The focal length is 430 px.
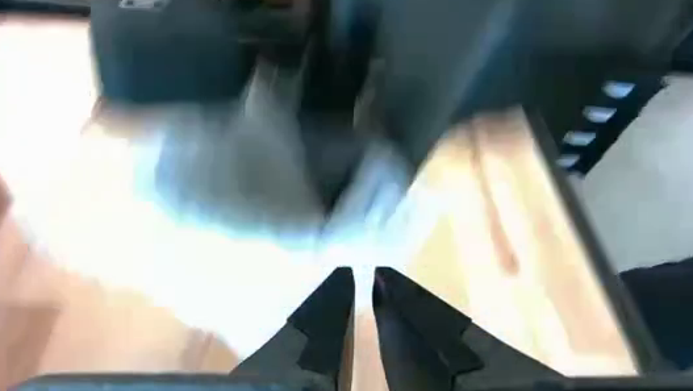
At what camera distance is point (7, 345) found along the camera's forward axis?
9.56 inches

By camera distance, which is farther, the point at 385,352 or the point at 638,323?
the point at 638,323

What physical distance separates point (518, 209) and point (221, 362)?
277mm

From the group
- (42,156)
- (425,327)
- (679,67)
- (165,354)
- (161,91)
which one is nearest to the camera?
(425,327)

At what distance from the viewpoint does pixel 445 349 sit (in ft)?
0.211

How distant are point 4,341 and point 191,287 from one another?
113 mm

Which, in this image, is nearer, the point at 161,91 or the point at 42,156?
the point at 161,91

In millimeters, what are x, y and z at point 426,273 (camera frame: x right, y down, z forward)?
(60, 59, 325)

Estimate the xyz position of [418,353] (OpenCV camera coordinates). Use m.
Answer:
(0.012, 0.026, 0.071)

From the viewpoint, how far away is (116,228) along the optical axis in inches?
12.16

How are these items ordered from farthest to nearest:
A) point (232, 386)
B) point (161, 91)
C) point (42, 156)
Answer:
point (42, 156)
point (161, 91)
point (232, 386)

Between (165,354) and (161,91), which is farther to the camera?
(165,354)

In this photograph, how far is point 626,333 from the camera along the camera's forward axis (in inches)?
12.36

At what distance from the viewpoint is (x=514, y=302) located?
1.046ft

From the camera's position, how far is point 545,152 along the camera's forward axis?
0.445 metres

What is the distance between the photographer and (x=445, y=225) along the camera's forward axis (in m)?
0.359

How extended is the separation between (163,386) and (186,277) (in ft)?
0.917

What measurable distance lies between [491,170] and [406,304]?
1.177ft

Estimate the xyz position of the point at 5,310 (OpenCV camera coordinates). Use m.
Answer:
(-0.218, 0.073, 0.256)

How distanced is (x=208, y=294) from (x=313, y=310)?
231 mm

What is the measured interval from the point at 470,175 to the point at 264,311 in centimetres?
23.1

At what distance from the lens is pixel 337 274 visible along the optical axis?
0.324 feet

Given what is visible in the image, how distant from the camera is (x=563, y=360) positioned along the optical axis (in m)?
0.293
